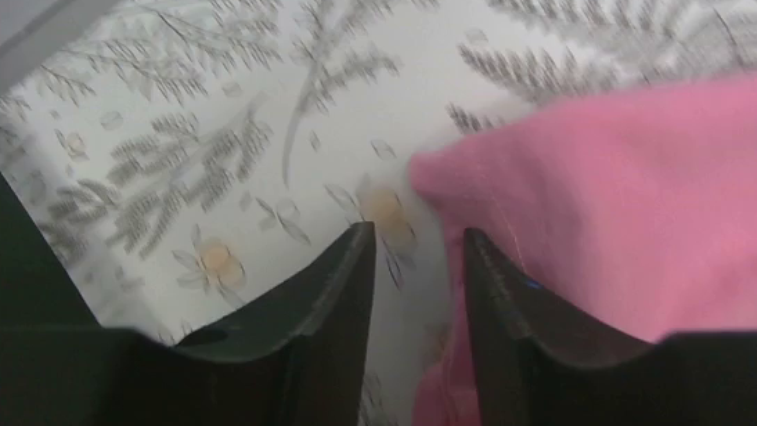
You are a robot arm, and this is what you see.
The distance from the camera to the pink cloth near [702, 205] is 14.2 cm.
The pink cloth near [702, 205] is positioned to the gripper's right.
